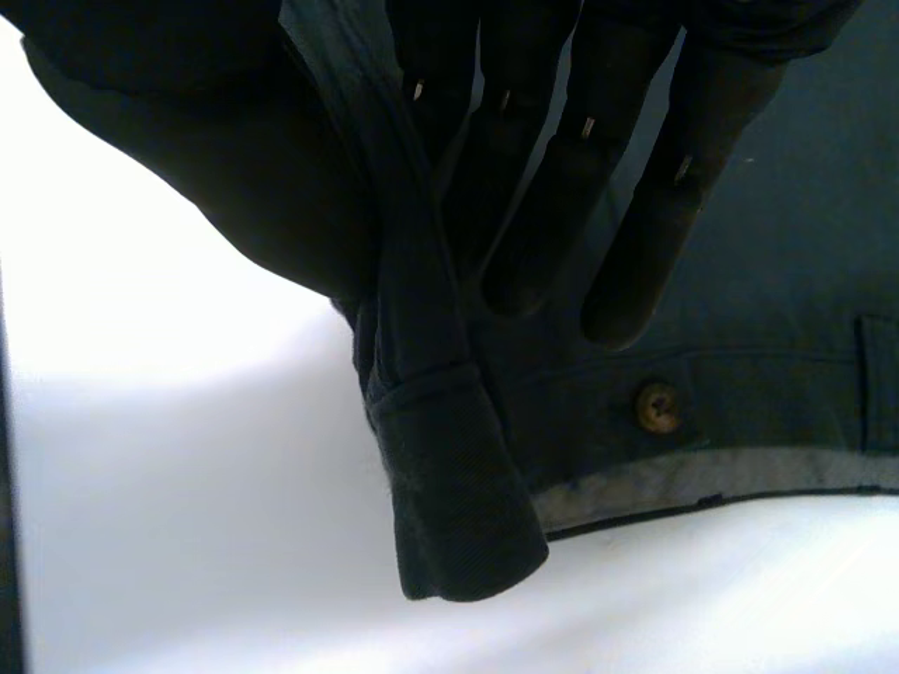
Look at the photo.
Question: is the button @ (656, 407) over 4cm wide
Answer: no

